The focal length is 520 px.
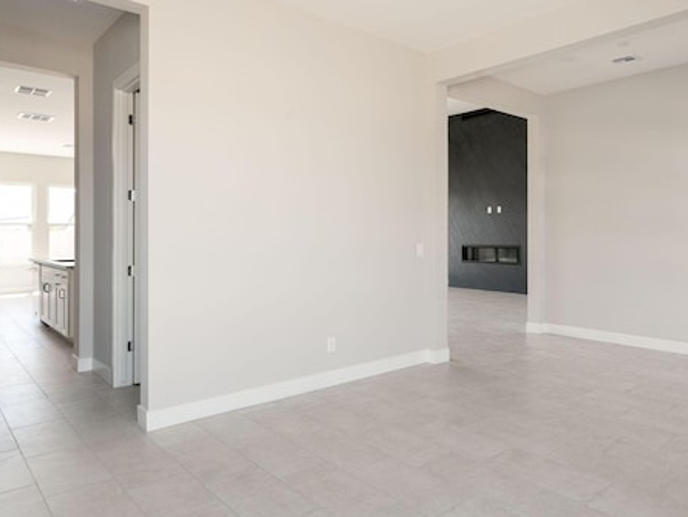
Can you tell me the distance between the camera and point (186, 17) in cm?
351

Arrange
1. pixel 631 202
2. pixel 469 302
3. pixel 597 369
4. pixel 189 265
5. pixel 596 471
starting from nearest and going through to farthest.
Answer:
pixel 596 471 → pixel 189 265 → pixel 597 369 → pixel 631 202 → pixel 469 302

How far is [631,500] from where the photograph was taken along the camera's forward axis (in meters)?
2.34

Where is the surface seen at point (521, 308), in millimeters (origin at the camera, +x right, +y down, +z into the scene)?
(2850, 802, 8170)

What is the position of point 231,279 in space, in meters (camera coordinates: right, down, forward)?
(-0.78, 0.14, 3.79)

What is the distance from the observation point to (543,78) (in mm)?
5527

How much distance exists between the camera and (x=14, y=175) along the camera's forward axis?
1246 centimetres

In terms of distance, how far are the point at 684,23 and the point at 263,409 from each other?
4438mm

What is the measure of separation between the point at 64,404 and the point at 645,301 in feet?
17.9

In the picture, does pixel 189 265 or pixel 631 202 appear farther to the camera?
pixel 631 202

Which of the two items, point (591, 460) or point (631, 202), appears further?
point (631, 202)

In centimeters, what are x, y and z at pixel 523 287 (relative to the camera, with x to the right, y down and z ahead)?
(338, 54, 959)

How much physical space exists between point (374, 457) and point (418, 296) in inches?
87.4

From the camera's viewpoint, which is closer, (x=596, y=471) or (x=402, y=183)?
(x=596, y=471)

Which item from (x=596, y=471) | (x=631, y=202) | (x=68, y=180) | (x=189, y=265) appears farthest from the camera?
(x=68, y=180)

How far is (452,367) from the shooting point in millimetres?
4802

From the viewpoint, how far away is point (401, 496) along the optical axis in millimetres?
2500

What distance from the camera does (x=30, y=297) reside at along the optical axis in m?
11.2

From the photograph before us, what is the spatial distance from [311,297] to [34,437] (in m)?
1.94

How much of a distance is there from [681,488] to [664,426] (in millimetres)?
891

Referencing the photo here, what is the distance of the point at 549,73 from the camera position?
535 cm

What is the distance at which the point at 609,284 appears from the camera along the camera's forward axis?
572 centimetres

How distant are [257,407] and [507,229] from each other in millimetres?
7189
